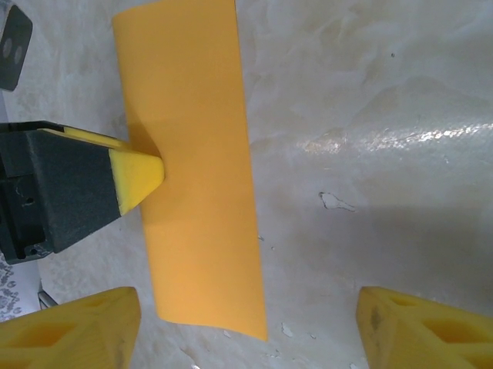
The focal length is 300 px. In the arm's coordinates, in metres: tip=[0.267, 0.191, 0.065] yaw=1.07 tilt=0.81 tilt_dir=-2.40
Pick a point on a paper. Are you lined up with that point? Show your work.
Paper: at (179, 46)
Where the gripper would land if lowered vertically: (337, 250)
Gap right in the picture ~ -0.105 m
Gap up in the picture ~ 0.099 m
Picture right, in the arm's axes = (cos(yaw), sin(yaw)) = (cos(1.07), sin(1.07)) = (0.480, 0.877)
Picture up, in the arm's axes = (-sin(yaw), cos(yaw)) = (-0.877, 0.480)
Move = gap right * picture right + gap up * picture up = -0.105 * (0.480, 0.877) + 0.099 * (-0.877, 0.480) = (-0.137, -0.045) m
New position = tip + move = (0.267, 0.191) + (-0.137, -0.045) = (0.130, 0.146) m
Distance to move = sqrt((-0.137)**2 + (-0.045)**2) = 0.144 m
Lined up (within 0.02 m)? 0.144 >= 0.02, so no
